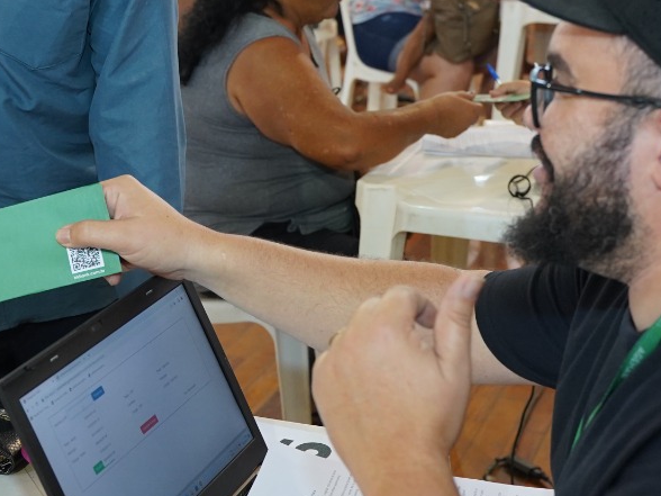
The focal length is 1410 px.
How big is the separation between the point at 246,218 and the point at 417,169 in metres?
0.42

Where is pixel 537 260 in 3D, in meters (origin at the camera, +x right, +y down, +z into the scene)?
(0.19, 0.01, 1.36)

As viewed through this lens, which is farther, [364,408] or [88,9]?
[88,9]

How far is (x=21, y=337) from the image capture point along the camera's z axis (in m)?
2.21

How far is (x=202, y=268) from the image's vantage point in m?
1.85

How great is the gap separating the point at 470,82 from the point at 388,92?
1.39ft

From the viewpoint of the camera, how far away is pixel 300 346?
3.04m

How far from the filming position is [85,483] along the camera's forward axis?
4.69ft

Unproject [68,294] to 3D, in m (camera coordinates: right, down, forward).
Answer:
(-0.41, 0.07, 2.21)

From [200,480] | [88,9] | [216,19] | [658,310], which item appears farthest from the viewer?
[216,19]

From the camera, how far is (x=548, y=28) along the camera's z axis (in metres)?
7.20

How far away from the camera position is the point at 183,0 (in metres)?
9.30

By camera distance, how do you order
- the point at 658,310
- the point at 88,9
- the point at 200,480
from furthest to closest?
the point at 88,9 → the point at 200,480 → the point at 658,310

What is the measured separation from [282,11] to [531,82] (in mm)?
2048

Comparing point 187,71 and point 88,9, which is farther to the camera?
point 187,71

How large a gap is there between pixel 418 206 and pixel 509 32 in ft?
8.53

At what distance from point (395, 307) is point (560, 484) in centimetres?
23

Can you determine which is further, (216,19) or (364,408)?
(216,19)

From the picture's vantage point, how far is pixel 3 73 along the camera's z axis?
2.06m

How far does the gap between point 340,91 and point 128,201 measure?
3908mm

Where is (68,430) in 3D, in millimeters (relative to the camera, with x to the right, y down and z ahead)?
(-265, 185, 1420)

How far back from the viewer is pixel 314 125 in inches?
127

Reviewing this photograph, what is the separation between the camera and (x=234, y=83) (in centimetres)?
324
